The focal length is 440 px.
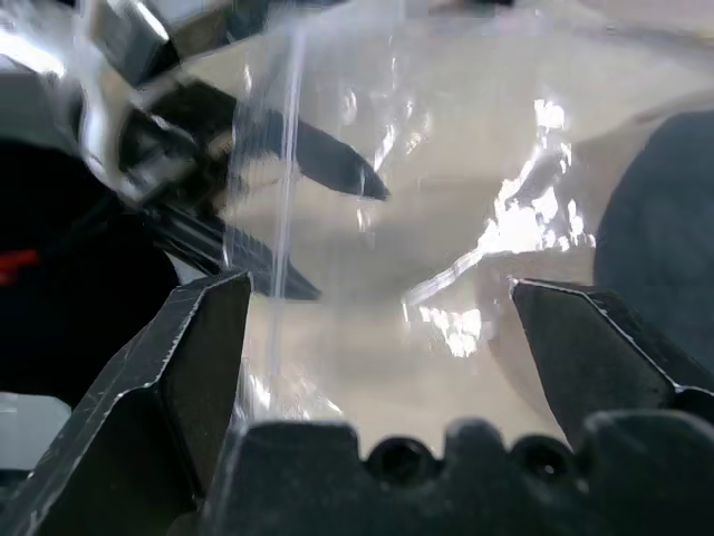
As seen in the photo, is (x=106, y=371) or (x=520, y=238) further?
(x=520, y=238)

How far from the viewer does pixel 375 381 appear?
0.230m

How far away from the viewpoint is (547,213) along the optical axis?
0.873 feet

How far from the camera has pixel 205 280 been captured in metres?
0.087

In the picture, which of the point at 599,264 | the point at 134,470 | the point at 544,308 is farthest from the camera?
the point at 599,264

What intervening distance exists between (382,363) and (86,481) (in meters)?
0.191

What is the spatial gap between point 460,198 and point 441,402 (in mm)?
141

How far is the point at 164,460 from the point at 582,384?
69 millimetres

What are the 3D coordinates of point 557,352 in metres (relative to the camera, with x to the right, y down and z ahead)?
(0.040, 0.016, 0.085)

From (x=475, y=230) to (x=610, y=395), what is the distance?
0.703 feet

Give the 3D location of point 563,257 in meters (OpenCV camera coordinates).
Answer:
(0.119, -0.006, 0.244)

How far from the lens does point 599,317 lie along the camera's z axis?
72 millimetres

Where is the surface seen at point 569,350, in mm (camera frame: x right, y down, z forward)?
(40, 15, 81)

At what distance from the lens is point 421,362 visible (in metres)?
0.230

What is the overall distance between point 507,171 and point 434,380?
0.157 m

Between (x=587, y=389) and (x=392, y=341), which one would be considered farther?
(x=392, y=341)

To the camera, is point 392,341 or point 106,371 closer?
point 106,371

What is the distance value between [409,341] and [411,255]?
0.060 metres

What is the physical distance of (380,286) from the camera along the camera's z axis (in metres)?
0.266

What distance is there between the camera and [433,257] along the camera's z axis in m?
0.271

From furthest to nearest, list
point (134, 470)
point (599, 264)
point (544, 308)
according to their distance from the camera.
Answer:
point (599, 264) > point (544, 308) > point (134, 470)

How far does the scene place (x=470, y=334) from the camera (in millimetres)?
233

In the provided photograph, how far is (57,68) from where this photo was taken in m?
0.180
